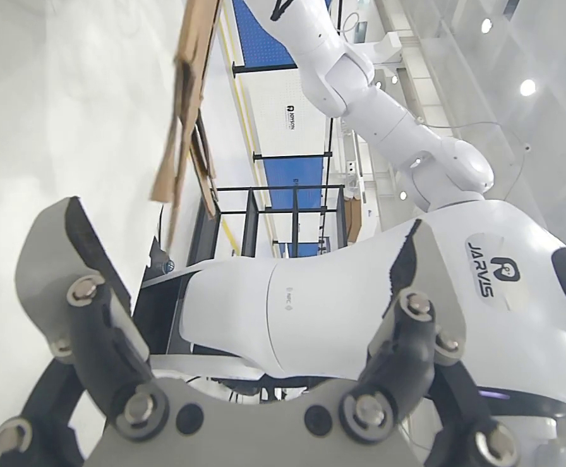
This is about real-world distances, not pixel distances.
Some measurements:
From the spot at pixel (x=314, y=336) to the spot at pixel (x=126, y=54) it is 49.1 cm.
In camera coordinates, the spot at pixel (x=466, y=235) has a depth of 42.0 cm.
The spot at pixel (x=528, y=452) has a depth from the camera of 36.6 cm.
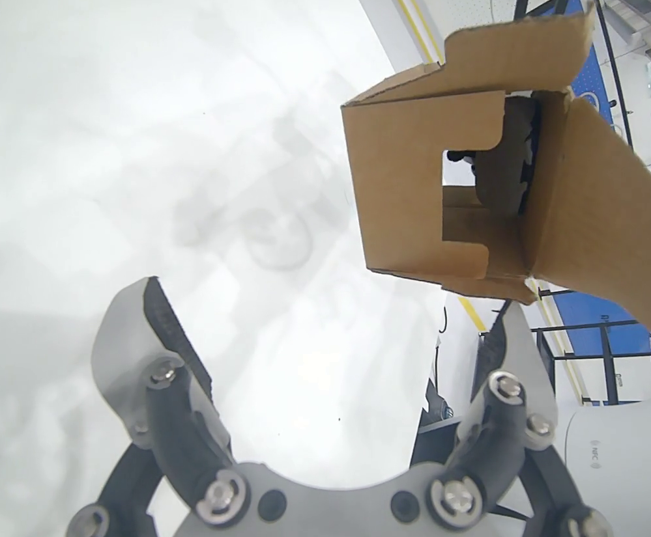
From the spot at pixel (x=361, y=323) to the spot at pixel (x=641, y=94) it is 582.5 cm.
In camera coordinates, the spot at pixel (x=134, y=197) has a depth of 22.5 cm.
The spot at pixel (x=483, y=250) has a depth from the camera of 13.8 cm.
